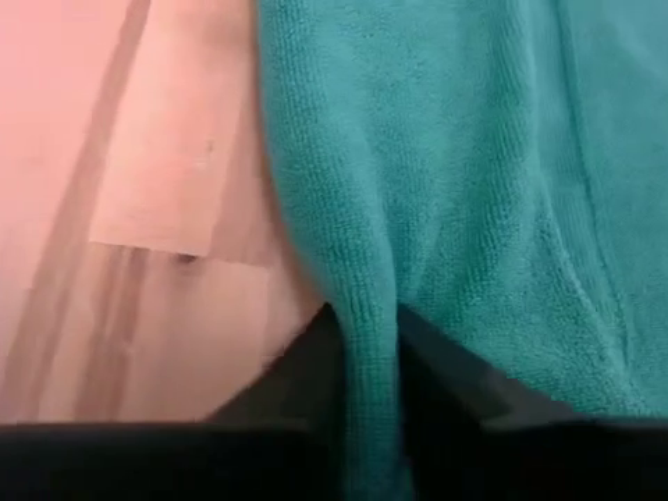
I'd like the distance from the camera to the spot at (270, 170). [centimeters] 10.4 cm
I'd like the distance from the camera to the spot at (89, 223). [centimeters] 9.0 cm
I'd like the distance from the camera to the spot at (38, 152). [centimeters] 9.1 cm
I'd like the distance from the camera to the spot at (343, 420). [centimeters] 8.6 cm
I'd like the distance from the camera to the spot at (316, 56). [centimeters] 11.1 cm
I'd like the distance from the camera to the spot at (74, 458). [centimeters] 3.4 cm
